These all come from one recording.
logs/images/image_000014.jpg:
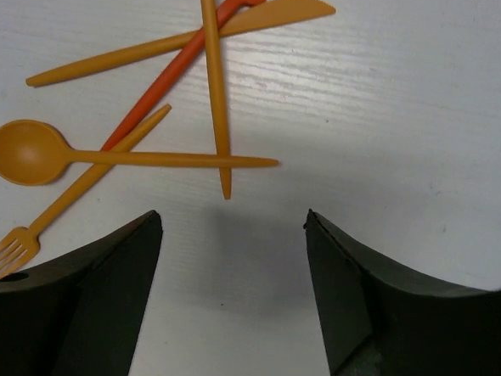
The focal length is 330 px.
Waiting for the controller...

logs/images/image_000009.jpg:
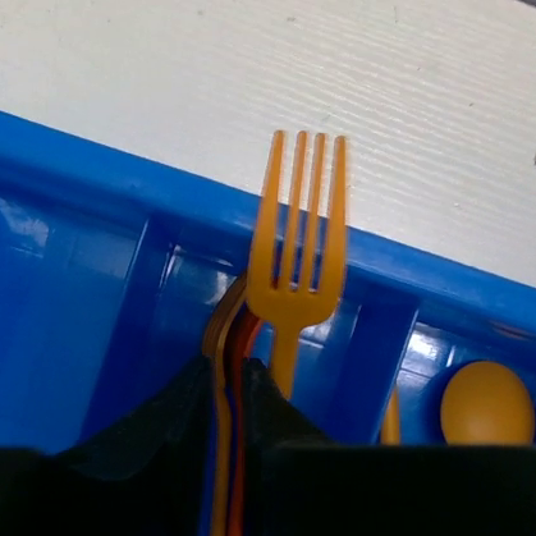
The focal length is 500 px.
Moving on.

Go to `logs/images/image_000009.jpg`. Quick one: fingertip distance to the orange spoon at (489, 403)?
111 mm

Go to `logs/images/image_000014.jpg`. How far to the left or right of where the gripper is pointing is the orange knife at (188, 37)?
Left 28 mm

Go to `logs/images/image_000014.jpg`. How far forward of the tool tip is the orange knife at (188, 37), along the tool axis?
103 mm

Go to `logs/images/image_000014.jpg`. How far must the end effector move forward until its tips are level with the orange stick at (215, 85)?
80 mm

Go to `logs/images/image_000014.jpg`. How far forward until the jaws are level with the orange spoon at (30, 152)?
62 mm

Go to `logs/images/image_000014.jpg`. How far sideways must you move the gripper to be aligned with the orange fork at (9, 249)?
Left 158 mm

